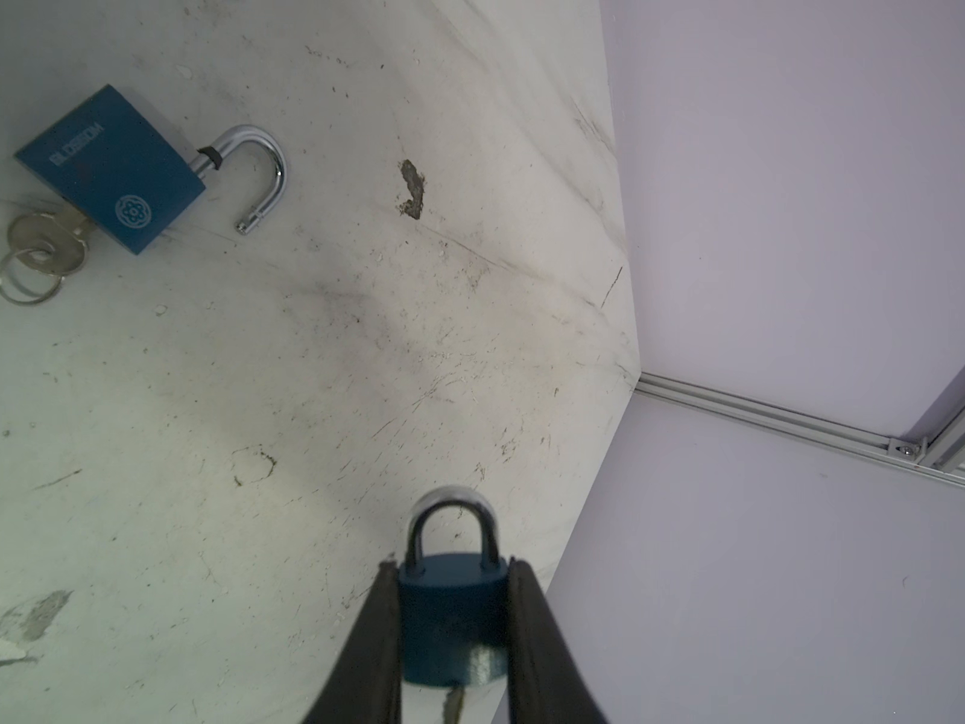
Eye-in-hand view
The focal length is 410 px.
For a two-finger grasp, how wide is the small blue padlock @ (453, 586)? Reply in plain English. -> Something like 2.3 cm.
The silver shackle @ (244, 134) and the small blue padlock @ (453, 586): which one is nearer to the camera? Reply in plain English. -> The nearer one is the small blue padlock.
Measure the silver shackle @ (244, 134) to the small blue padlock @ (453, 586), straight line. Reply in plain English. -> Looks like 17.8 cm.
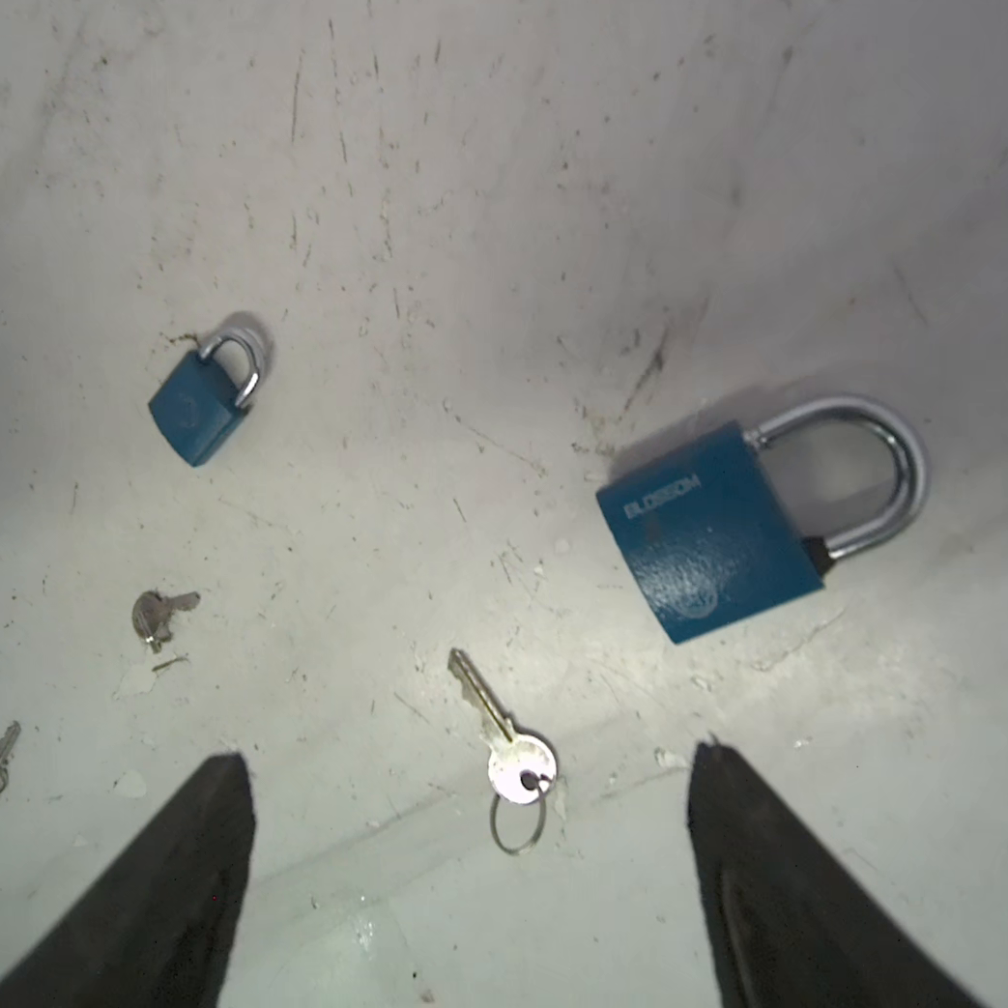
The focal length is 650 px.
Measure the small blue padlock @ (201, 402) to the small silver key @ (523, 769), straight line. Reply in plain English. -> Looks like 13.5 cm.
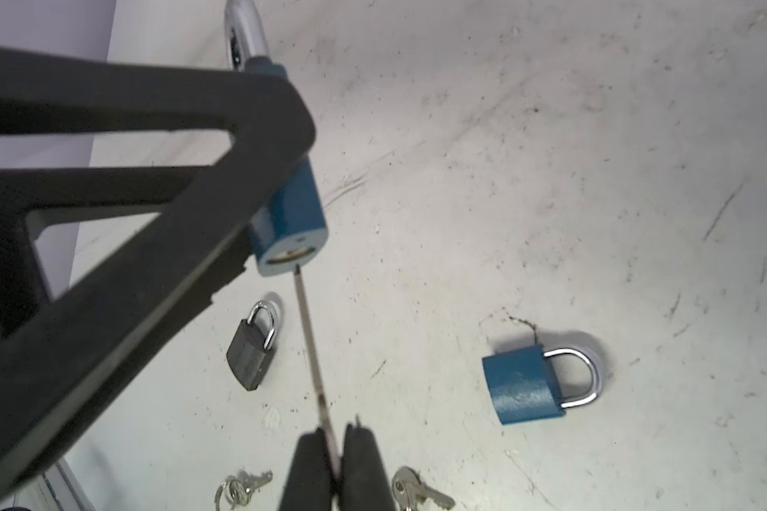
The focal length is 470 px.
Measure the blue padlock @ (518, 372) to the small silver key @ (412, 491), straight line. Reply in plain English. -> Looks like 8.1 cm.
